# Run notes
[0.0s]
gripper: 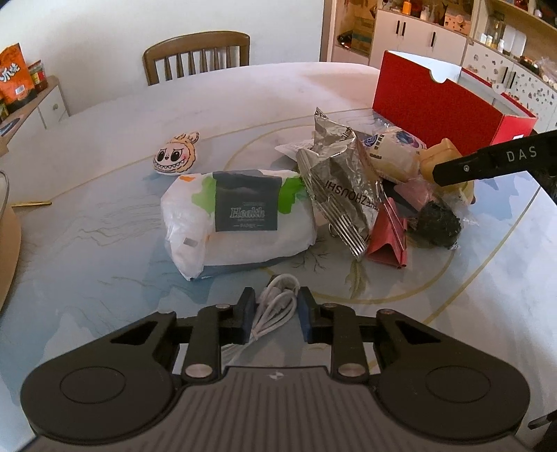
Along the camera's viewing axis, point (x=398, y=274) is 186 mm out.
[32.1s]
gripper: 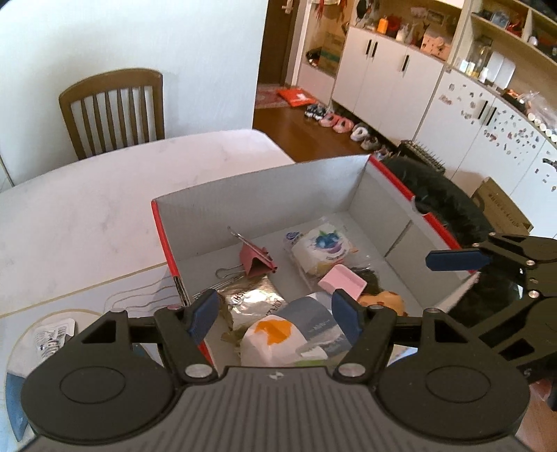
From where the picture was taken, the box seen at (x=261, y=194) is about 287 mm away.
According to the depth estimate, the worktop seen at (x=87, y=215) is 322 mm from the camera.
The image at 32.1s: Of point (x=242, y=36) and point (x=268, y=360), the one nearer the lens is point (x=268, y=360).
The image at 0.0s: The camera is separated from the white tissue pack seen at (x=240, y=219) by 179 mm.
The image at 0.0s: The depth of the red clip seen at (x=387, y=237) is 177 mm.
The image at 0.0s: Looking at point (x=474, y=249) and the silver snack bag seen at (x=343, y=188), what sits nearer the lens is the silver snack bag seen at (x=343, y=188).
